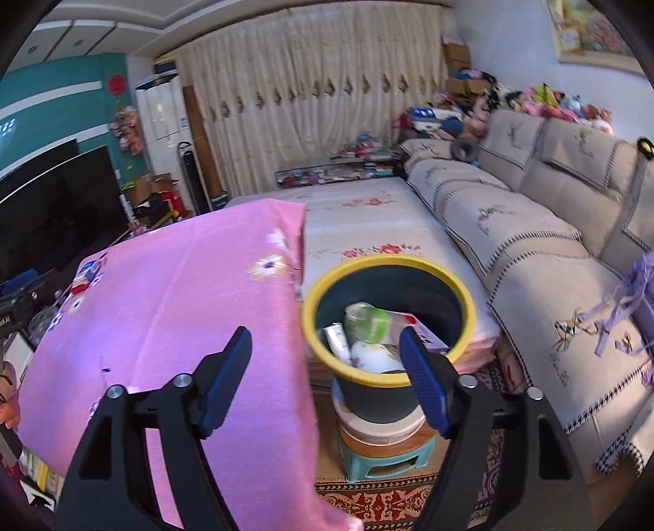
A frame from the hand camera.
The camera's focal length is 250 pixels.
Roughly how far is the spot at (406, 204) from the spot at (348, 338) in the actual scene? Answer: 1.5 meters
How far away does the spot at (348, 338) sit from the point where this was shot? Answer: Looks like 0.4 meters.
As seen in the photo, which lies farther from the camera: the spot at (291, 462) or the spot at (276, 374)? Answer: The spot at (276, 374) is the farther one.
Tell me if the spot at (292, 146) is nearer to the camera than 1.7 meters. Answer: no
